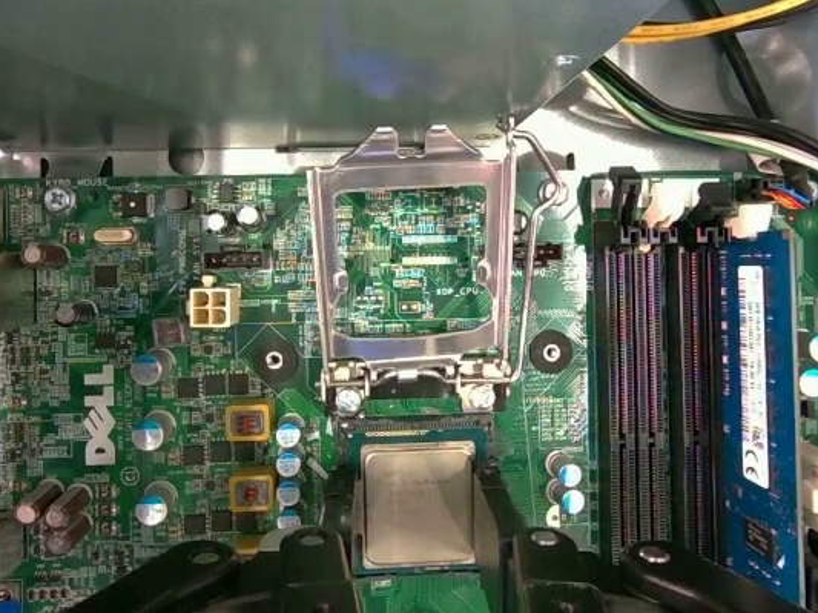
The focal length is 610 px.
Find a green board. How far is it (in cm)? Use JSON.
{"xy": [129, 340], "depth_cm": 16.1}
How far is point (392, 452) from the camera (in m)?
0.157
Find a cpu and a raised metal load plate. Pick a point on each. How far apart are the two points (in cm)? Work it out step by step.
Cpu: at (419, 504), depth: about 15.8 cm
Raised metal load plate: at (409, 248), depth: about 16.6 cm
Difference in the image plane: about 6.7 cm
Depth difference = 16.6 - 15.8 = 0.8 cm
Straight-line distance = sqrt(difference in the image plane^2 + depth difference^2) = sqrt(6.7^2 + 0.8^2) = 6.7 cm
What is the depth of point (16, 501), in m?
0.158
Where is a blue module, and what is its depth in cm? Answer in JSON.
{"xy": [757, 398], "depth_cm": 14.8}
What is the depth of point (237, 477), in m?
0.154
